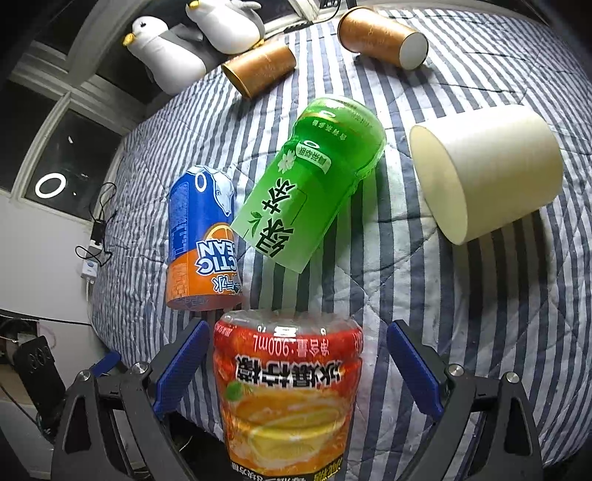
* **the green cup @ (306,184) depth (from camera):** 12.9 centimetres
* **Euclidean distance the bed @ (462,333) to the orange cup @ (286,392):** 11.8 centimetres
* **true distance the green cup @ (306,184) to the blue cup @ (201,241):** 9.1 centimetres
